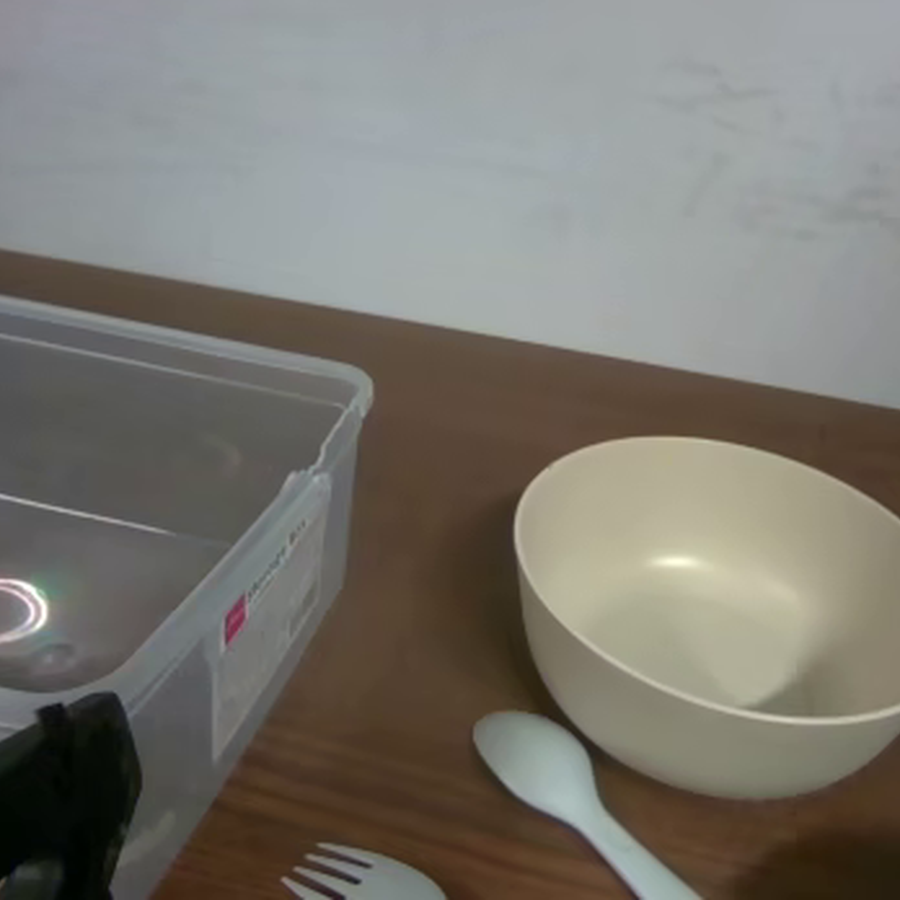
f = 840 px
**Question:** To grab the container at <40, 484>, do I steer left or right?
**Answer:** Left.

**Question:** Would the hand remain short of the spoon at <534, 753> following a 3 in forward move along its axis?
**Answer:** Yes.

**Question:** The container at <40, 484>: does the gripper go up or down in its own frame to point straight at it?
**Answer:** Down.

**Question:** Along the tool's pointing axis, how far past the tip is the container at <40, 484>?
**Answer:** 263 mm.

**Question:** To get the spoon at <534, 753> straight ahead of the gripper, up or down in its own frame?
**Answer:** Down.

